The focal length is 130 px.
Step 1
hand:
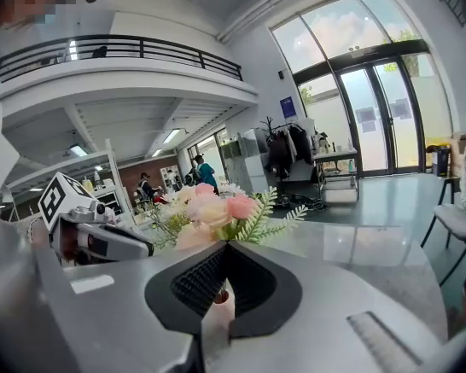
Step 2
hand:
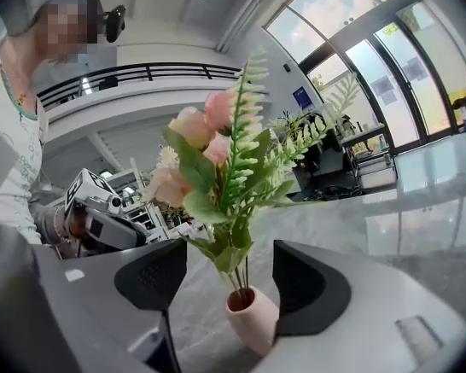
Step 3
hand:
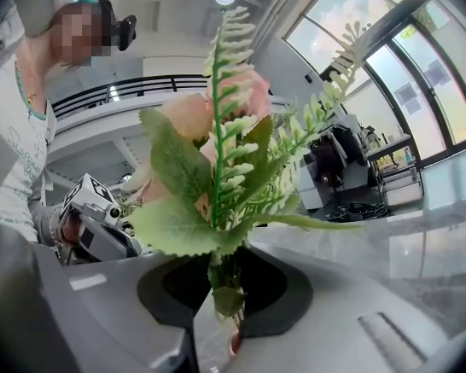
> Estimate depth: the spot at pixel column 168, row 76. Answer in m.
1.96 metres.
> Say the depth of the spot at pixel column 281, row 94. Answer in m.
2.90 metres.
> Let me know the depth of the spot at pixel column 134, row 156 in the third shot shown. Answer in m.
2.47 metres.
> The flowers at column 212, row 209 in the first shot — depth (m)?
0.16 metres.
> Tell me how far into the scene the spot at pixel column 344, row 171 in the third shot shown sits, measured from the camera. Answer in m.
2.11 metres.
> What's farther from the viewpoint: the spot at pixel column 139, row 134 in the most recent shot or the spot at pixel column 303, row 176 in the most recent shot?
The spot at pixel column 303, row 176 in the most recent shot.
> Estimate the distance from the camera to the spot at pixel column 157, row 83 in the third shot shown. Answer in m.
1.88 metres.
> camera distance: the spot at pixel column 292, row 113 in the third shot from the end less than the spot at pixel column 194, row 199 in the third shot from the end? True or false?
False.
